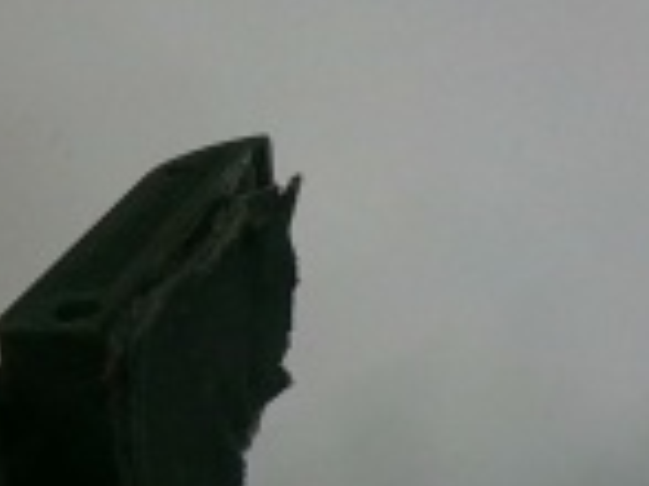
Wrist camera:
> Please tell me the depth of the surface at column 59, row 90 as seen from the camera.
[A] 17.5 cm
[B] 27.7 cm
[B] 27.7 cm
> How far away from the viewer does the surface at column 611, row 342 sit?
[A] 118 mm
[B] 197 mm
[B] 197 mm
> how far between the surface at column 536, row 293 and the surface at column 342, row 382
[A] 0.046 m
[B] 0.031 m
[A] 0.046 m
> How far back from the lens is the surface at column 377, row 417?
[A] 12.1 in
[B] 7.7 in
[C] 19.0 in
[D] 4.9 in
[B] 7.7 in
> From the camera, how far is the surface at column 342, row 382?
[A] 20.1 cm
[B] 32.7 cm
[A] 20.1 cm
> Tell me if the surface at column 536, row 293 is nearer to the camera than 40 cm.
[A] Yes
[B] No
[A] Yes
